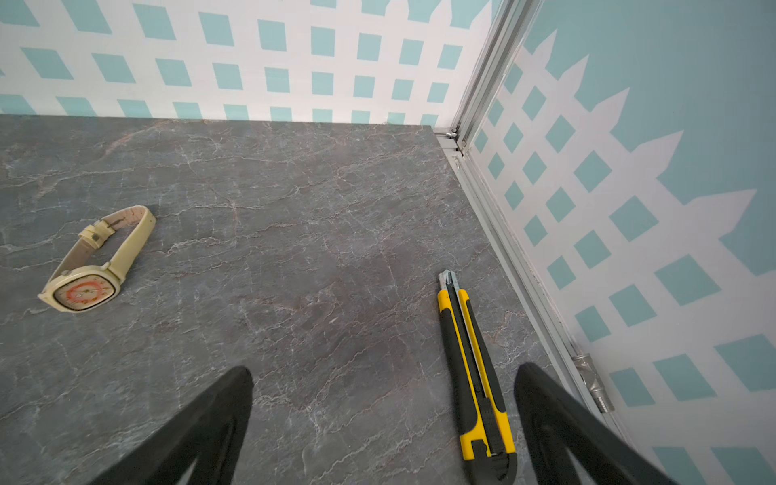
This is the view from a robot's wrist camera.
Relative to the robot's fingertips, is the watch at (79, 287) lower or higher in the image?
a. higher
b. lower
a
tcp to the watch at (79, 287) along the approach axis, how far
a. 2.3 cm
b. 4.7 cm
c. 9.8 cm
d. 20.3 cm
c
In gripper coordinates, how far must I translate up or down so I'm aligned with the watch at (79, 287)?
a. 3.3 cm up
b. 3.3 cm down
b
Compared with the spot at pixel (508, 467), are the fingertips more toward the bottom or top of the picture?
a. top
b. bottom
a
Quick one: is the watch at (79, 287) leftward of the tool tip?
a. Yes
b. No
a
